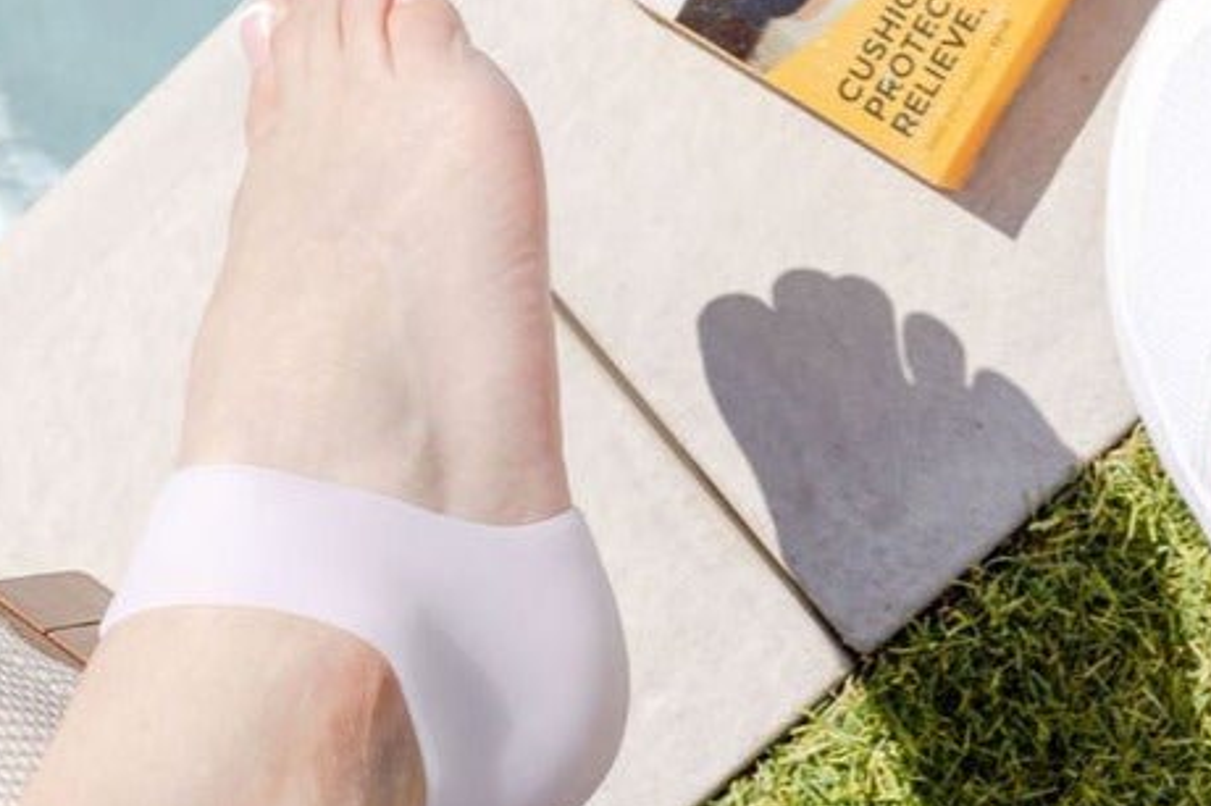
What's the range from the camera to the white gel heel sleeve located at (434, 628), in centimetres? 68.5 centimeters
